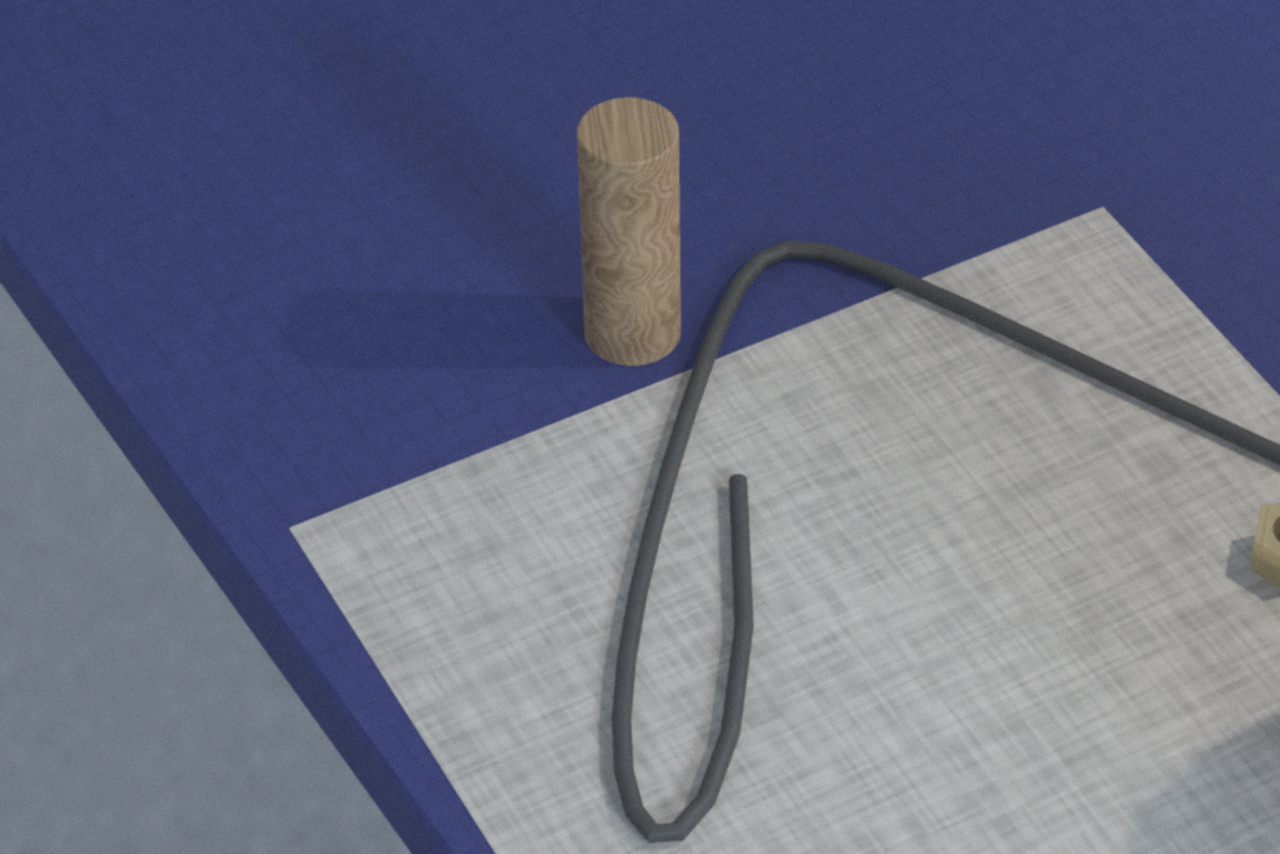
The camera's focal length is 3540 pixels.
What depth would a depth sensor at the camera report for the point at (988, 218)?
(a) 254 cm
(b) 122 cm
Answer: (b) 122 cm
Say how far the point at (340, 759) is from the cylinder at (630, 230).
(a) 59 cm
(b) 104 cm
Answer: (b) 104 cm
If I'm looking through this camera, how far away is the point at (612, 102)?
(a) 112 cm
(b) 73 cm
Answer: (a) 112 cm
